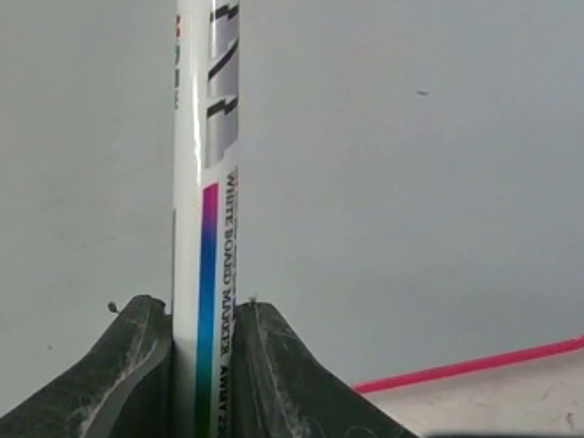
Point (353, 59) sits 208 millimeters from the camera.
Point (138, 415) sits 87 millimeters from the camera.
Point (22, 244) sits 230 millimeters from the camera.
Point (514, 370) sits 314 millimeters from the camera.
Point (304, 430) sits 82 millimeters from the camera.
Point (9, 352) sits 256 millimeters from the camera.
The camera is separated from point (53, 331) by 253 millimeters.
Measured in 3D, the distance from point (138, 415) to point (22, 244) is 158 millimeters.
